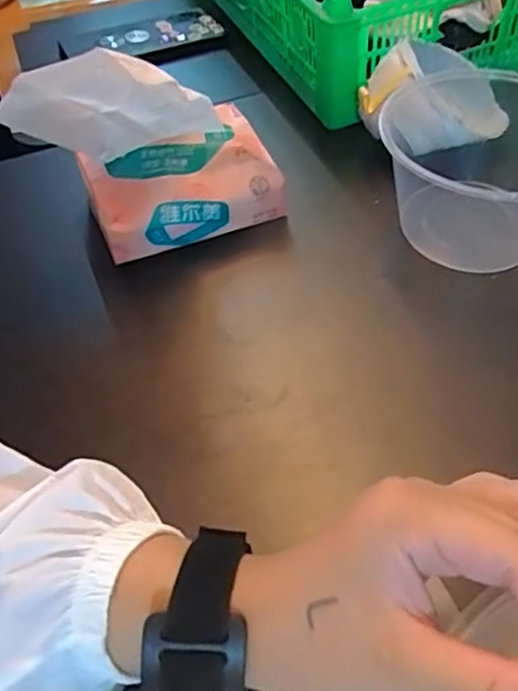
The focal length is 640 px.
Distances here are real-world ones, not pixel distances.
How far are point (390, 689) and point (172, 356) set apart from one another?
248 millimetres

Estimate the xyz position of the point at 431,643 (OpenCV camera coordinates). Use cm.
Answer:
(5.1, 8.8, 19.5)

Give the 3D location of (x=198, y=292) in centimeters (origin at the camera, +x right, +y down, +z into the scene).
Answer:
(-4.1, -3.8, 44.3)

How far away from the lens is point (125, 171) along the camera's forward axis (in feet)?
1.434

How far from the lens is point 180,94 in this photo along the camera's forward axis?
16.82 inches

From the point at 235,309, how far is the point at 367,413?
117 mm

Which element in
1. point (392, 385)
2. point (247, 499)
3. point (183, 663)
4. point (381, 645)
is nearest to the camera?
point (381, 645)

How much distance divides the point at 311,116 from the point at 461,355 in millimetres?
279

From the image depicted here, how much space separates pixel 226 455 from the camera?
36.3 centimetres

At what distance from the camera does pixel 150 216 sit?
43.0cm

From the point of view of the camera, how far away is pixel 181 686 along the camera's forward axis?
231mm

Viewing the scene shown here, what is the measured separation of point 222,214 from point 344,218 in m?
0.101

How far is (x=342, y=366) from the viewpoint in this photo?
39.5 centimetres

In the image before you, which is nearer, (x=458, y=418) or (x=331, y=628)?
(x=331, y=628)

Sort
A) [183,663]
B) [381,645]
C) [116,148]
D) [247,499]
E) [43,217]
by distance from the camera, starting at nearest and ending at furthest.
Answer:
[381,645]
[183,663]
[247,499]
[116,148]
[43,217]

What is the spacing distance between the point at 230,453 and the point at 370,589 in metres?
0.166

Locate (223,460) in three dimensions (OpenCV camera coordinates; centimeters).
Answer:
(-1.9, 6.2, 36.1)

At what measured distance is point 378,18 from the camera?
483 mm

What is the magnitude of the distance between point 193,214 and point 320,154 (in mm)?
170

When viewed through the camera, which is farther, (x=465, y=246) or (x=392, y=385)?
(x=465, y=246)

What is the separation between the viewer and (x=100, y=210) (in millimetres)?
426

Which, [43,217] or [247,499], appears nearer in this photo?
[247,499]

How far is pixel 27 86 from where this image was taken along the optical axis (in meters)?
0.400
